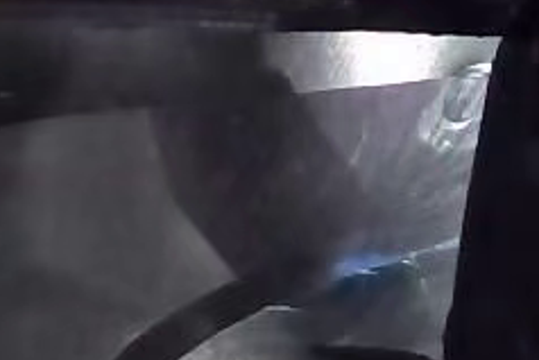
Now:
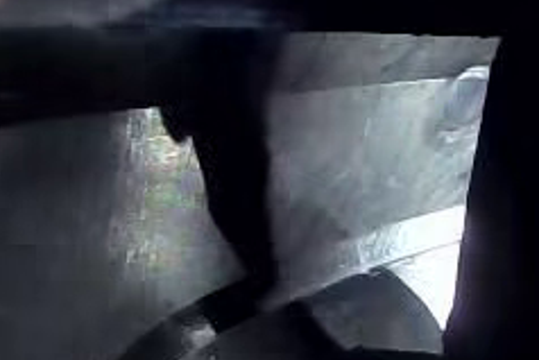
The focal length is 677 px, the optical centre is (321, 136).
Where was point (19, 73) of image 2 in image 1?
on the gripper
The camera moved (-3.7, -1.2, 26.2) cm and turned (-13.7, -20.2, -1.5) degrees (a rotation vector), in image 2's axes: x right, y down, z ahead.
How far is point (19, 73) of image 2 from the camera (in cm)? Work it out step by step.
In image 1: it moves with the camera, so can't triangulate
Estimated depth: about 8.1 cm
